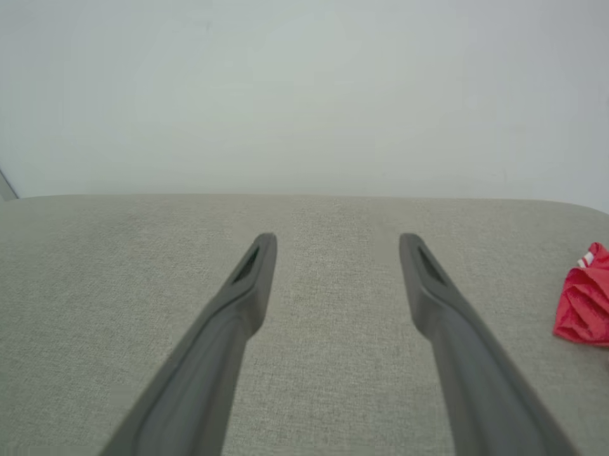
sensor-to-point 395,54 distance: 51 cm
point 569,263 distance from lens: 31 cm
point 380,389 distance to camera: 22 cm
